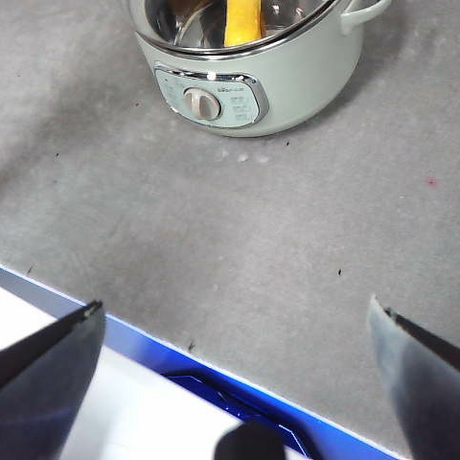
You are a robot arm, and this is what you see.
(1) The corn @ (243, 21) closer than 10 inches to the fingertips? Yes or no?
Solution: No
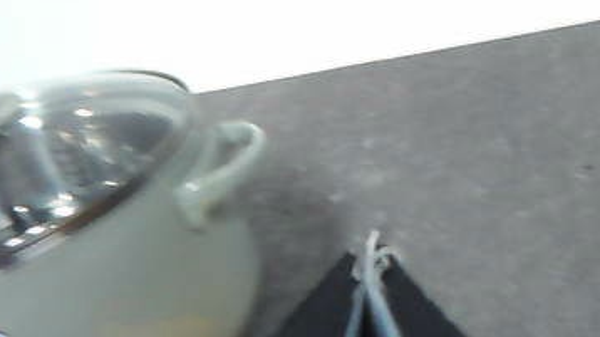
(2) The pot @ (77, 277) closer than 7 inches to the fingertips? Yes or no?
Solution: No
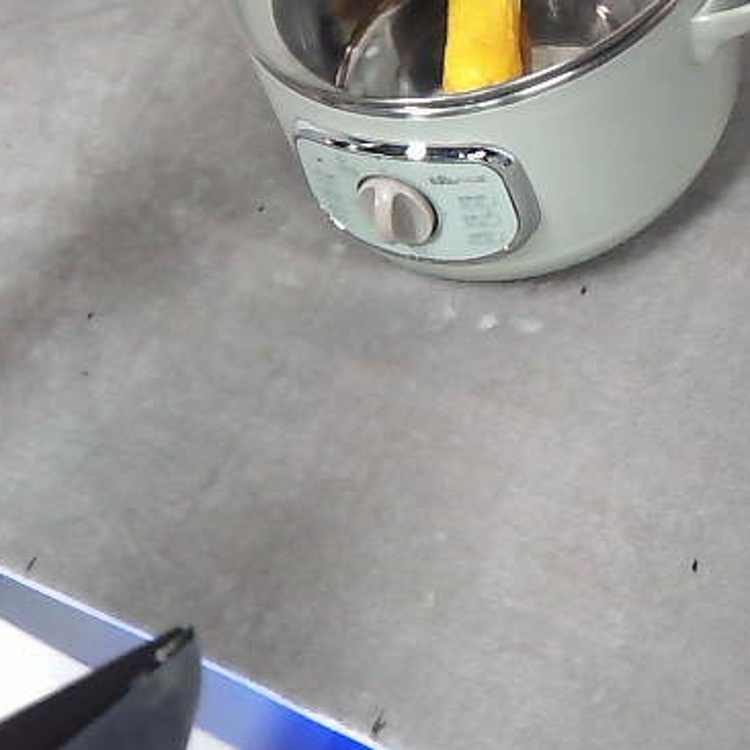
(3) The corn closer than 30 inches to the fingertips? Yes or no?
Solution: Yes
